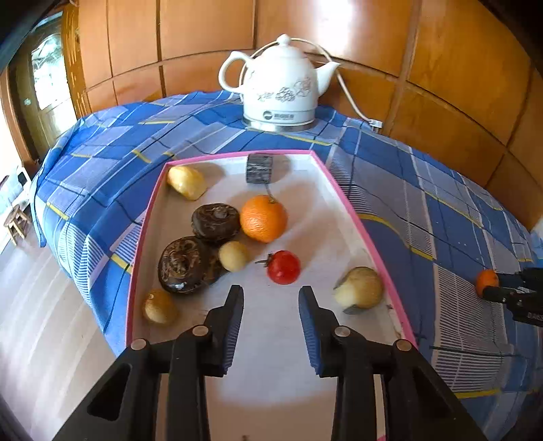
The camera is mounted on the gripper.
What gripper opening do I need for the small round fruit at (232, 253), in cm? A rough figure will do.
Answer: It measures about 2 cm.
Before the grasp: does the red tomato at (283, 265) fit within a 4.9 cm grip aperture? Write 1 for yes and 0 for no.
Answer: 1
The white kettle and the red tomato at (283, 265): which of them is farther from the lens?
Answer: The white kettle, it's more distant.
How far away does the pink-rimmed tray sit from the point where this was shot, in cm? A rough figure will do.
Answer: About 11 cm from the camera.
